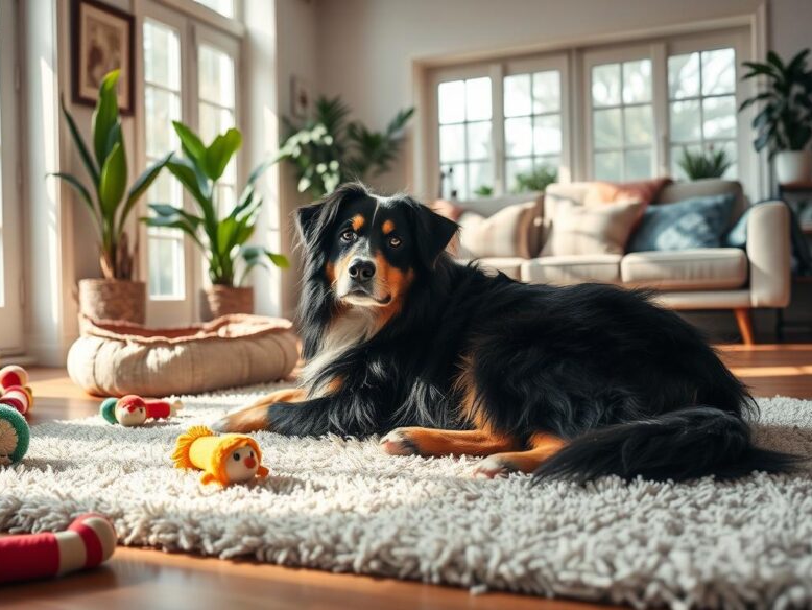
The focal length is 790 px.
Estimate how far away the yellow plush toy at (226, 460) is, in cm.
141.5
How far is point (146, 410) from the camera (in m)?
2.25
